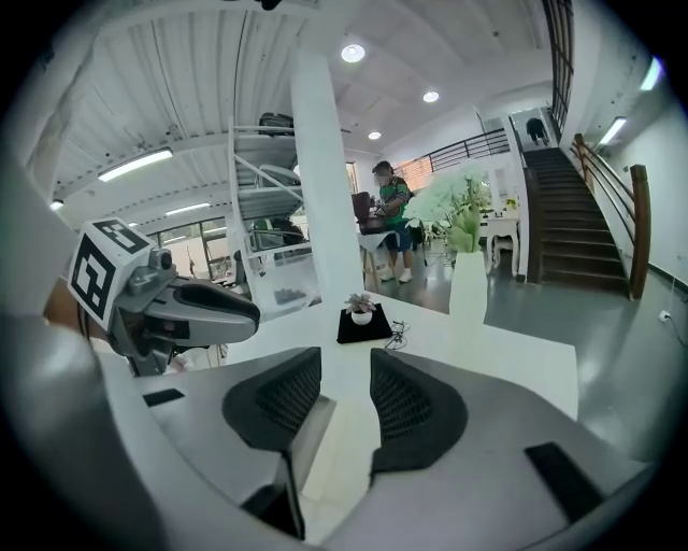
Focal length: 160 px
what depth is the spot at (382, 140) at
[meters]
5.25
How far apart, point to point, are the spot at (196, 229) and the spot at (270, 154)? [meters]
5.39
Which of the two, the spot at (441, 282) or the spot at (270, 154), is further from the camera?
spot at (441, 282)
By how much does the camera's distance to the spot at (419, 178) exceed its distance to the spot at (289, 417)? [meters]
5.11
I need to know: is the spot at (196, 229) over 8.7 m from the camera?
nope
